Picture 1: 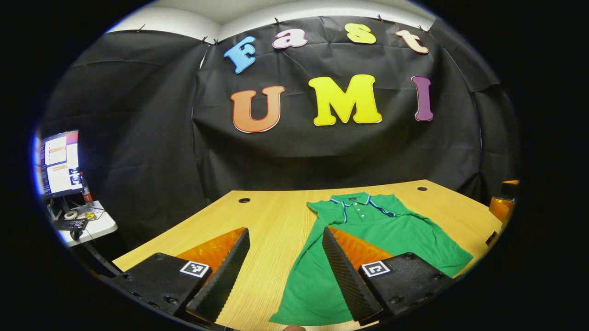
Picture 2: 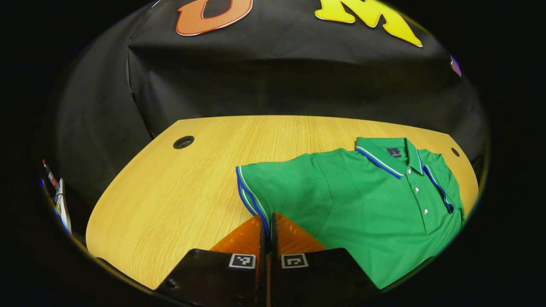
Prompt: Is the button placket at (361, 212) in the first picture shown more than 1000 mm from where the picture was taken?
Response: No

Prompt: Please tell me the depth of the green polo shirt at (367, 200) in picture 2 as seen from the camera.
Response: 134 mm

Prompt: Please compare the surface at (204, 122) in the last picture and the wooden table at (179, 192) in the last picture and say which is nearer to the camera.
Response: The wooden table at (179, 192) in the last picture

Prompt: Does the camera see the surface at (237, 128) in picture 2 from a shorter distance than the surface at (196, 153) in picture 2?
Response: No

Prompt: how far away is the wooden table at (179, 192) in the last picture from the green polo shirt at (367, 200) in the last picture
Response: 267 mm

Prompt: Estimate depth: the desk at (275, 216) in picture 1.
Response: 470 mm

